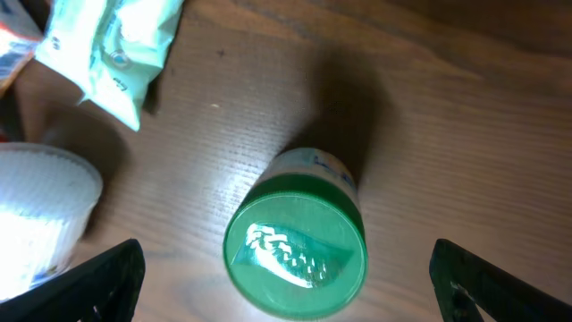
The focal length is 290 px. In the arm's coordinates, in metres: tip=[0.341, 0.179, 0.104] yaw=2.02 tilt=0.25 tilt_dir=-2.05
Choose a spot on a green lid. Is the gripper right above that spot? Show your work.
Green lid: at (295, 251)
Spot straight below the gripper: (293, 228)
Error right in the image: about 0.001 m
Error up in the image: about -0.012 m
Image right, in the arm's axes = (cos(yaw), sin(yaw)) = (cos(2.02), sin(2.02)) = (-0.434, 0.901)
Image up, in the arm's axes = (-sin(yaw), cos(yaw)) = (-0.901, -0.434)
Move = error right * image right + error up * image up = 0.001 * (-0.434, 0.901) + (-0.012) * (-0.901, -0.434) = (0.010, 0.006) m
Target = tip + move = (0.341, 0.179) + (0.010, 0.006) = (0.351, 0.185) m
Distance to move = sqrt(0.010^2 + 0.006^2) = 0.012 m
Lined up (within 0.02 m)? 0.012 < 0.02, so yes
